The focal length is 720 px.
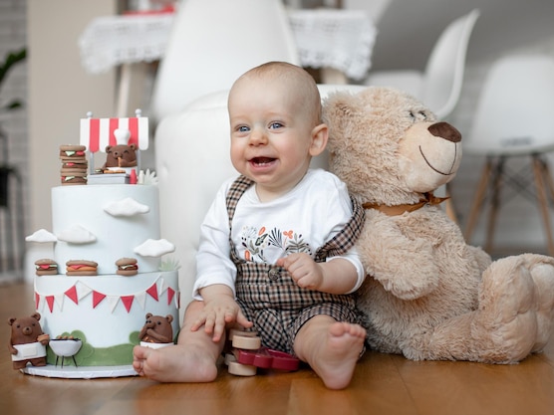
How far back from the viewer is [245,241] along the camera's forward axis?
1.20 meters

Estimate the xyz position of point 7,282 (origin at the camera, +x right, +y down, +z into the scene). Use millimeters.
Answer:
(-1133, 314, 3011)

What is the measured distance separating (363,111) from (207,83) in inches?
43.5

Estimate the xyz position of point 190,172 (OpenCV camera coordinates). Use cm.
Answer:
(-18, -7, 145)

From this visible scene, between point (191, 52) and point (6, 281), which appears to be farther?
point (6, 281)

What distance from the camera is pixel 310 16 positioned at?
2.38 meters

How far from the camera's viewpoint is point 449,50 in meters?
2.45

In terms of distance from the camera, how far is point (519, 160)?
4041 mm

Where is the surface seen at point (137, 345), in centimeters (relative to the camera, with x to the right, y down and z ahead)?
(-21, 21, 107)

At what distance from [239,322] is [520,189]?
328cm

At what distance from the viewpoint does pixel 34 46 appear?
3.05 metres

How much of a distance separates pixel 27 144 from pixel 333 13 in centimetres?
309

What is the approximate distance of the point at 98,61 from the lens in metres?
2.49

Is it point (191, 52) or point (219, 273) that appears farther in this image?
point (191, 52)

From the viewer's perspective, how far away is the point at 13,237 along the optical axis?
479 centimetres

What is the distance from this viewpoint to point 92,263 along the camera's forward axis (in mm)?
1114

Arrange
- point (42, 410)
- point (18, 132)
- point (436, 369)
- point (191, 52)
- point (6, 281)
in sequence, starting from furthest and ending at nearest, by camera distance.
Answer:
point (18, 132) → point (6, 281) → point (191, 52) → point (436, 369) → point (42, 410)

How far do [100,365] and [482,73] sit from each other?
11.7 ft

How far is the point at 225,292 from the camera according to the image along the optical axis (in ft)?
3.83

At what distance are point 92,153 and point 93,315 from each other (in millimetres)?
299

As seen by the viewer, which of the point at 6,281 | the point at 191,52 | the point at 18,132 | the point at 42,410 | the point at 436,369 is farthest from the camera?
the point at 18,132

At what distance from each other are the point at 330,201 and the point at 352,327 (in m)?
0.29
